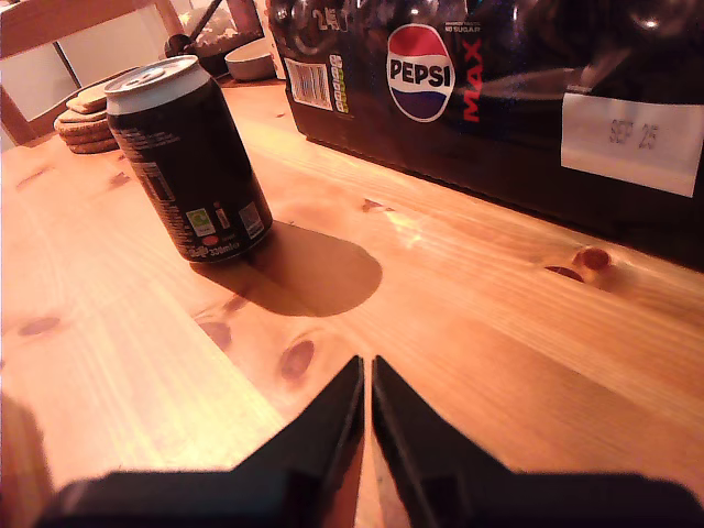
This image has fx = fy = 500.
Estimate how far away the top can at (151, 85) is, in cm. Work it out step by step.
Real span ≈ 5.2 cm
Endpoints: (107, 99), (203, 70)
Span in the image = sqrt((203 - 107)^2 + (99 - 70)^2) = 100 px
Depth = focal length * real span / span in the image = 500 * 5.2 / 100 = 26.0 cm
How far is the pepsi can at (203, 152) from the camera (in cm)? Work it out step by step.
Real span ≈ 6.2 cm
Endpoints: (142, 184), (239, 135)
Span in the image = sqrt((239 - 142)^2 + (184 - 135)^2) = 109 px
Depth = focal length * real span / span in the image = 500 * 6.2 / 109 = 28.4 cm
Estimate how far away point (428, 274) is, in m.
0.261
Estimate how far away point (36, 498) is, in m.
0.203
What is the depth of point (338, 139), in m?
0.407
